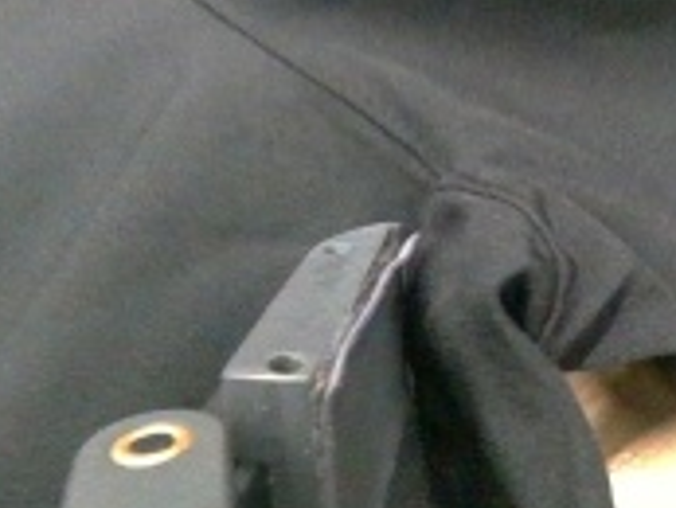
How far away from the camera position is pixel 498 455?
3.41 inches

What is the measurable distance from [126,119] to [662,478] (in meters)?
0.094

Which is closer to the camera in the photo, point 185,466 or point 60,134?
point 185,466

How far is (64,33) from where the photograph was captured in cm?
15.5

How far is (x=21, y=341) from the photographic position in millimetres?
113

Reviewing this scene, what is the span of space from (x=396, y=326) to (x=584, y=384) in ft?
0.094

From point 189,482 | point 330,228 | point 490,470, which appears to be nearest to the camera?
point 189,482

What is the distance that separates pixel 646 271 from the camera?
0.098 metres

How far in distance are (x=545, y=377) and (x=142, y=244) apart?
5.8 centimetres

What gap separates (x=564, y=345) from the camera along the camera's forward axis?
0.096 m

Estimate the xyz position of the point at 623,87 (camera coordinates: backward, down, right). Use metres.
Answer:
(-0.131, -0.027, 0.046)

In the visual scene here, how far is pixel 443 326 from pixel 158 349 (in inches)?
1.53

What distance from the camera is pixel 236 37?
14.8 centimetres

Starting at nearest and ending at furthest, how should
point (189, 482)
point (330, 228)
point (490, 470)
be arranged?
point (189, 482) < point (490, 470) < point (330, 228)

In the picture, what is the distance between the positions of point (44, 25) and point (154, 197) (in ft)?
0.174

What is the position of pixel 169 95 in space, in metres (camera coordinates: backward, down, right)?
(-0.140, -0.025, -0.025)

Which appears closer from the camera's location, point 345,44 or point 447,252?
point 447,252

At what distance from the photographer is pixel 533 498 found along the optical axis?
3.29 inches

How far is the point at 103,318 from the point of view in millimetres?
114

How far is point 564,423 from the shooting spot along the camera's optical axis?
0.086m

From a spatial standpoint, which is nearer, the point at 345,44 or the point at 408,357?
the point at 408,357

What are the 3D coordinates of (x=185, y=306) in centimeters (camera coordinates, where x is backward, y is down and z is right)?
(-11.6, 0.7, -1.9)
